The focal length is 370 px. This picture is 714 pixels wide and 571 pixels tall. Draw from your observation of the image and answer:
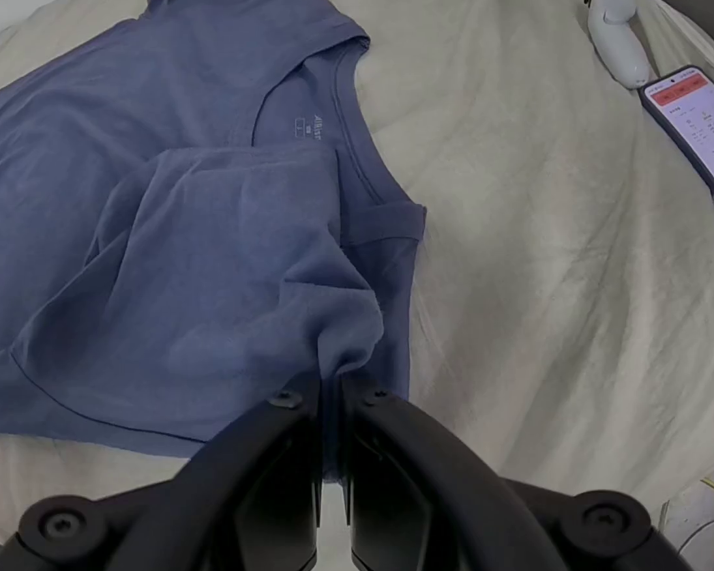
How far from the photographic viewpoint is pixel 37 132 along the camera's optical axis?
25.4 cm

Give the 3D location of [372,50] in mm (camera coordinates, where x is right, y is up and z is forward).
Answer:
(14, 181, 247)

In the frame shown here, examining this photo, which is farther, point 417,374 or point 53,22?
point 53,22

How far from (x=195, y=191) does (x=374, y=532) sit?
167mm

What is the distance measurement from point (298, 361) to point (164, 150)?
18.3 centimetres

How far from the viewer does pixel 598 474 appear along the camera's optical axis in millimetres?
132

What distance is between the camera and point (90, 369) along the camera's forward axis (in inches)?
6.20

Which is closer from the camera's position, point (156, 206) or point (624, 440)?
point (624, 440)

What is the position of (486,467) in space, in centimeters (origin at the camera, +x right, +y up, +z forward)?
(2.6, -3.7, 6.7)

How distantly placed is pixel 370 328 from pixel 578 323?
0.333ft

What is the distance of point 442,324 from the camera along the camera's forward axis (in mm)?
168

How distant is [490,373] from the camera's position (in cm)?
15.7

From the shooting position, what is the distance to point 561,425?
0.143m

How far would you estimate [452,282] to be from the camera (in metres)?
0.175

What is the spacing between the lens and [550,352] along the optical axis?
6.10 inches

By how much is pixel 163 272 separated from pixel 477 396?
0.157 meters

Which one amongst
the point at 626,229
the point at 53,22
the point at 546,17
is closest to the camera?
the point at 626,229

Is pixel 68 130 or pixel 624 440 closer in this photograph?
pixel 624 440

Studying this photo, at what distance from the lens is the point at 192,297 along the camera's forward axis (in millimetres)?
163

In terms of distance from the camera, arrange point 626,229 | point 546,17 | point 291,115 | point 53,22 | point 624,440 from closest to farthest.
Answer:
1. point 624,440
2. point 626,229
3. point 291,115
4. point 546,17
5. point 53,22

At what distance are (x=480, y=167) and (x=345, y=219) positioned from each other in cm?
8.4

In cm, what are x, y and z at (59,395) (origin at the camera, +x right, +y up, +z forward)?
(-15.1, -6.6, 14.8)

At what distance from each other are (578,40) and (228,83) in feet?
0.992
